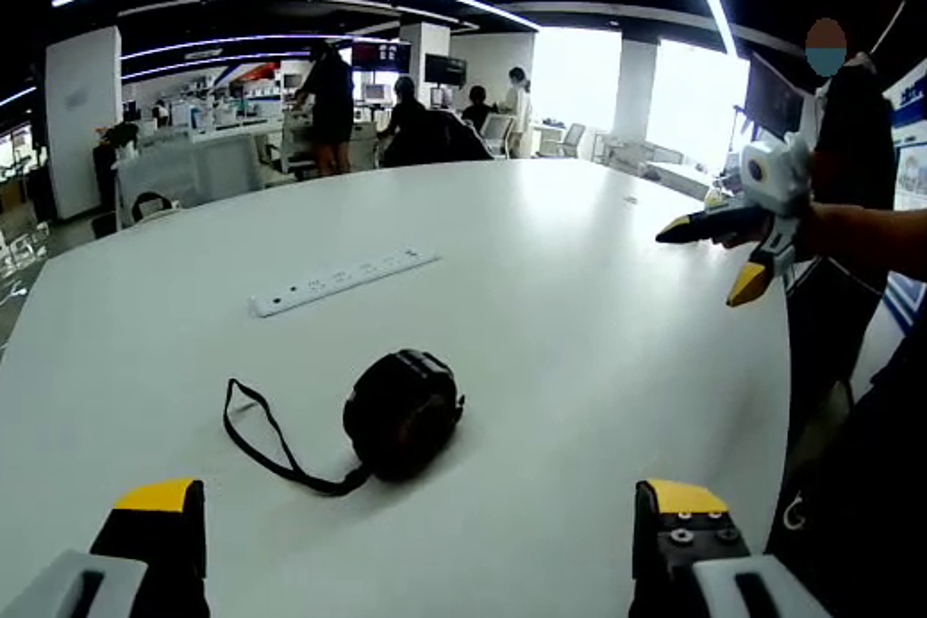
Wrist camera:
1. Tell me how wide the tape is. (Unit: centimetres)
around 9.2 cm
